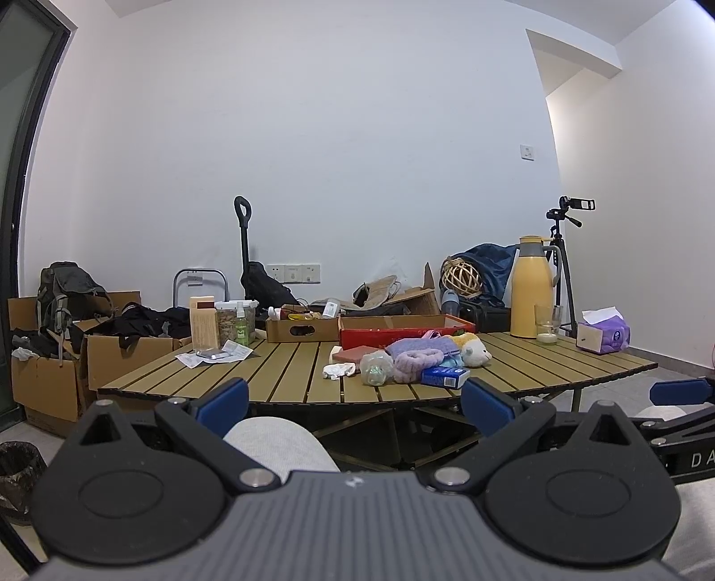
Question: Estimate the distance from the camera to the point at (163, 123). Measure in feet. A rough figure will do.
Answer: 5 ft

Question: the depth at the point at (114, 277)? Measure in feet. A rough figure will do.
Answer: 5 ft

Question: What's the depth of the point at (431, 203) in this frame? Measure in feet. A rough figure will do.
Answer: 5 ft

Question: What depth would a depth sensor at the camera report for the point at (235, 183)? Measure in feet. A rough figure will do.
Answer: 5 ft

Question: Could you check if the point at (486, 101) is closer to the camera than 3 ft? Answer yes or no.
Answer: No

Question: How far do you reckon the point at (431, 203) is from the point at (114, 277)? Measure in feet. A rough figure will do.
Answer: 6 ft

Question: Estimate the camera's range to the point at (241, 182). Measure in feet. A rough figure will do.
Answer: 5 ft

